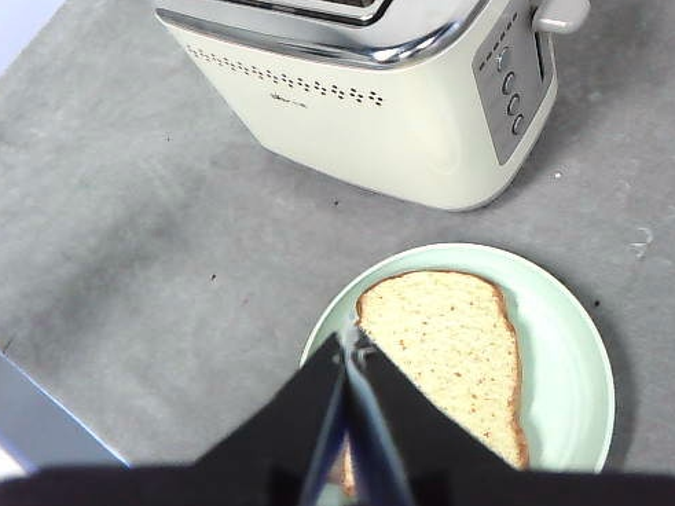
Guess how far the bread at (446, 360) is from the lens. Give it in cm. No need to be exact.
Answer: 40 cm
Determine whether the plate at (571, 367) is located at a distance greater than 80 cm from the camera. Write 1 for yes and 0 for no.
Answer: 0
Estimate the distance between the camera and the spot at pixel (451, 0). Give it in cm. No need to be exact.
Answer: 32 cm
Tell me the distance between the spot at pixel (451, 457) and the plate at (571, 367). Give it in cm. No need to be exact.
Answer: 33 cm
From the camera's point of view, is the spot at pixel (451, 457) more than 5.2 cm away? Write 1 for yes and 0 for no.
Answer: 1
